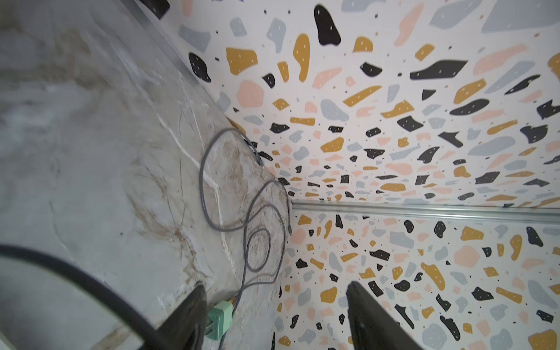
Q1. If the hand keeps moving straight where it points, how far until the fingertips are level with the green charger at (220, 314)?
A) 26.9 cm B) 13.9 cm C) 52.0 cm
A1. B)

Q2. Relative to my gripper, is the green charger at (220, 314) on the left or the right?
A) left B) right
A2. A)

Q3. What is the up/down distance the TCP must travel in the tool frame to align with the green charger at (220, 314)?
A) down 24.8 cm B) up 24.8 cm
A3. A)

